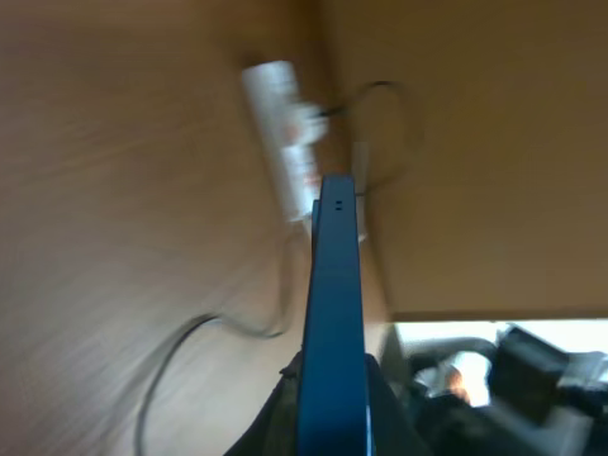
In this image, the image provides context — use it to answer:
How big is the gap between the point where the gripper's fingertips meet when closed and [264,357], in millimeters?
392

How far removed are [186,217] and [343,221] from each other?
295 mm

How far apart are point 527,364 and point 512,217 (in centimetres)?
71.5

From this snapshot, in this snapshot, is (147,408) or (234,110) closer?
(147,408)

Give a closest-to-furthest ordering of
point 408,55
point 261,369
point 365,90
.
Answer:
point 261,369 → point 408,55 → point 365,90

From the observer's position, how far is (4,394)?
0.769ft

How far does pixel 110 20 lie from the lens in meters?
0.333

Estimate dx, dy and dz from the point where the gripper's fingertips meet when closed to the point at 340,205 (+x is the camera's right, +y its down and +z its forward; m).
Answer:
(0.002, -0.040, 0.021)

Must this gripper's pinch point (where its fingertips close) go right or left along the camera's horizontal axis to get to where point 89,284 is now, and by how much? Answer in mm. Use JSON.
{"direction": "left", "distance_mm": 150}

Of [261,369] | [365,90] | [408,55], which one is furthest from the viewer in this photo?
[365,90]

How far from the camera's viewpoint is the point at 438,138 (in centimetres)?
84.1

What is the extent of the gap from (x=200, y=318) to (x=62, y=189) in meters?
0.160

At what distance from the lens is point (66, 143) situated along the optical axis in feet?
0.939

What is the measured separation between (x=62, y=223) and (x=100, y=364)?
96mm

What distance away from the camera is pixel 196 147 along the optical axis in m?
0.408

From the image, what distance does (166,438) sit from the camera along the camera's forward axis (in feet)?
1.076

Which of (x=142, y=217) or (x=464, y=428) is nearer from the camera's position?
(x=464, y=428)

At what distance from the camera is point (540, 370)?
20.6cm

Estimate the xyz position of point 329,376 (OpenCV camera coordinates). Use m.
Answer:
(0.005, 0.026, 0.071)

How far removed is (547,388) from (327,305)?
7.31 inches

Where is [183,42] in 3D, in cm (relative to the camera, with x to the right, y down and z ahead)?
(-11.6, -17.9, 40.9)

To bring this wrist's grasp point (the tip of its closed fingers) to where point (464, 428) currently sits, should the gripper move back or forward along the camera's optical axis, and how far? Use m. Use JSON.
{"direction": "forward", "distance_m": 0.133}

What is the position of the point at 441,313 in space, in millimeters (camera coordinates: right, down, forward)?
(342, 213, 995)

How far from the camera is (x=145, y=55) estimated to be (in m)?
0.361

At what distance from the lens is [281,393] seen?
7.3cm

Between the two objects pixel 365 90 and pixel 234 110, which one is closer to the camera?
pixel 234 110

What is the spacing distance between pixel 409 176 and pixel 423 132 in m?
0.102
